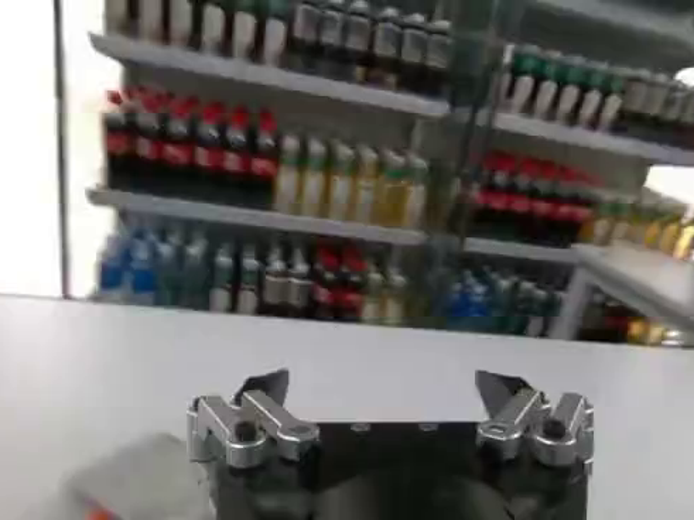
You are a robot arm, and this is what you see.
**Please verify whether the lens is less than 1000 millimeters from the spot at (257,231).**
No

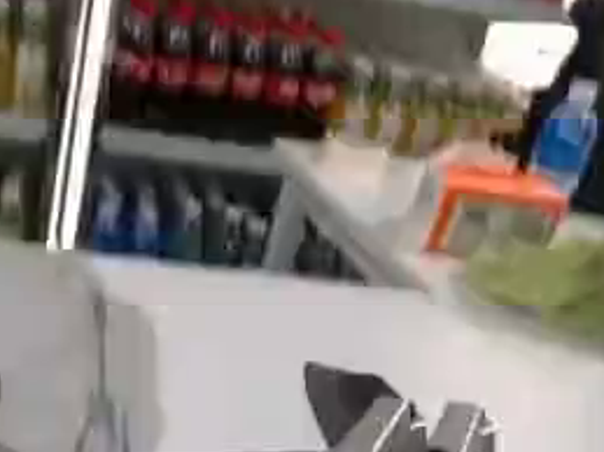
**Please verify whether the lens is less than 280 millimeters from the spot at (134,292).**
No

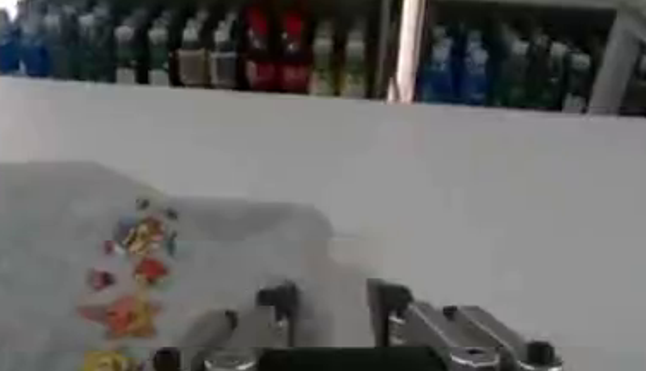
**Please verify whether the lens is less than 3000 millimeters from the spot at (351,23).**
Yes

